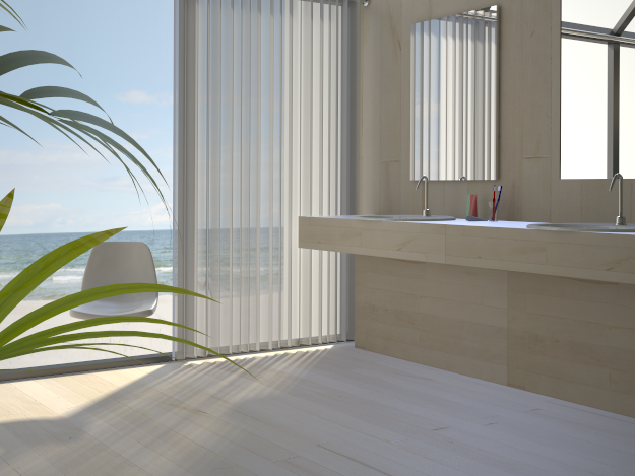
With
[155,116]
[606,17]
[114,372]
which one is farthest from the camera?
[155,116]

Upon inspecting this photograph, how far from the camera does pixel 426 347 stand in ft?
15.7

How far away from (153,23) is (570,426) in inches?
493

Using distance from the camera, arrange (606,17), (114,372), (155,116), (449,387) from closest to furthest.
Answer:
1. (606,17)
2. (449,387)
3. (114,372)
4. (155,116)

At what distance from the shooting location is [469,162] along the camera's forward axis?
461 cm

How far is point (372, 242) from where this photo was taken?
448 cm

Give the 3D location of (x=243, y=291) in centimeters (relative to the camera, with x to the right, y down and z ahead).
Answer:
(-41, 29, 496)

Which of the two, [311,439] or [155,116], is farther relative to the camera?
[155,116]

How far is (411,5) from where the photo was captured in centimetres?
498

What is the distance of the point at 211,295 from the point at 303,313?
1.99 ft

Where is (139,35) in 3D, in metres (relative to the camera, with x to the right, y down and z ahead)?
(-2.94, -3.36, 14.70)

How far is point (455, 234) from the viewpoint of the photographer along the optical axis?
13.1 feet

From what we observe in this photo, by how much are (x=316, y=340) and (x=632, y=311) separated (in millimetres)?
2022

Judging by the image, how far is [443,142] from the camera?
477 cm

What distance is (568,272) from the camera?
3.48m

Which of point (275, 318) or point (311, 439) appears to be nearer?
point (311, 439)

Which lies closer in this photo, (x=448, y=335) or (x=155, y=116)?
(x=448, y=335)

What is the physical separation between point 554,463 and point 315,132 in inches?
103

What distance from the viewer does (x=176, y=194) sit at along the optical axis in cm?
471

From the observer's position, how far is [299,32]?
5.05 meters

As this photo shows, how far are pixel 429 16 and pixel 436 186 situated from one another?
3.05 ft

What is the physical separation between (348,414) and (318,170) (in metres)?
1.81

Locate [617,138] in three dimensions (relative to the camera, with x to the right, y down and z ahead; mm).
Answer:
(1304, -434, 3902)
